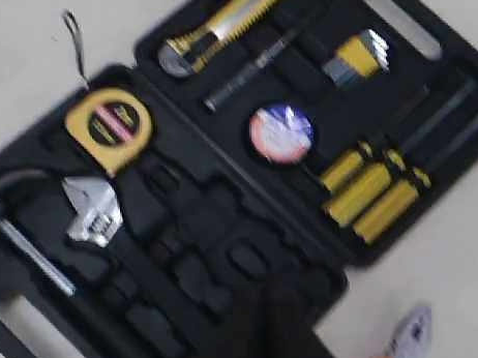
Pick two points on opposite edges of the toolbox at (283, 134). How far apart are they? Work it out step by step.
Physical size ≈ 43.9 cm
Edge pixels: (7, 357), (433, 14)
Apparent size = √((433 − 7)² + (357 − 14)²) = 547 px
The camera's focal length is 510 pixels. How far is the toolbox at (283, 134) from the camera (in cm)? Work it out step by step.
Distance = focal length × physical size ÷ apparent size = 510 × 43.9 ÷ 547 = 40.9 cm
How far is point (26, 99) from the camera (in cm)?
43.3
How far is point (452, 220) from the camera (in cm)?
44.0
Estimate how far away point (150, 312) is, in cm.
38.3
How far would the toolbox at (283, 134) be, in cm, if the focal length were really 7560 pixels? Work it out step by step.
Distance = focal length × physical size ÷ apparent size = 7560 × 43.9 ÷ 547 = 606.7 cm
